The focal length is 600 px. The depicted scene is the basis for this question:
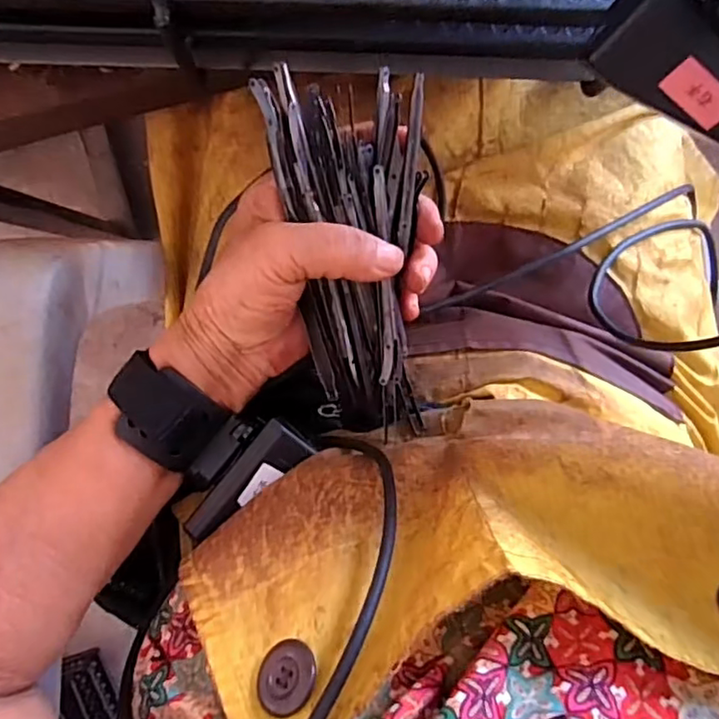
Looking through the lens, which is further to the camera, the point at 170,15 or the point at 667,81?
the point at 170,15

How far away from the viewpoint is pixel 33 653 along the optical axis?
0.24 meters

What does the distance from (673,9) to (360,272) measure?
5.33 inches

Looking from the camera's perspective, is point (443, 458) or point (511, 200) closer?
point (443, 458)

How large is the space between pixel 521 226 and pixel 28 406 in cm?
29.4

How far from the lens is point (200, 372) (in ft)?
0.85

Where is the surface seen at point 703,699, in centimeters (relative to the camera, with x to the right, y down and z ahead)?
(11.5, 11.4, 20.2)

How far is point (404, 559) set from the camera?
240 mm

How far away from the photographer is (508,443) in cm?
26.5

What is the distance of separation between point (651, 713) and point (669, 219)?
29.8cm

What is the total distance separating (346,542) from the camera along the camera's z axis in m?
0.24

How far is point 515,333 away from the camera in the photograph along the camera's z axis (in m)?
0.34

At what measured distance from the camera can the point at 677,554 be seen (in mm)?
235

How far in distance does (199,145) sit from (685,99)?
31.0 cm

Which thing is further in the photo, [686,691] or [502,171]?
[502,171]

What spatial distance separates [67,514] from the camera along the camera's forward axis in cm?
24.6

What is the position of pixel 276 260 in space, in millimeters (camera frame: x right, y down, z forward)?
(-33, -39, 240)

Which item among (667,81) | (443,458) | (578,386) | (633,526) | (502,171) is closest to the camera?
(667,81)

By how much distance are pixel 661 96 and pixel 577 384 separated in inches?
6.22

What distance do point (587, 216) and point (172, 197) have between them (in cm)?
27.2

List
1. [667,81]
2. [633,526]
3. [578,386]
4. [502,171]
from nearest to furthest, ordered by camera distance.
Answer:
[667,81] < [633,526] < [578,386] < [502,171]

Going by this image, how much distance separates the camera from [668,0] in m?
0.18

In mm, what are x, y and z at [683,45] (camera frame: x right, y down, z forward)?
(101, -98, 188)
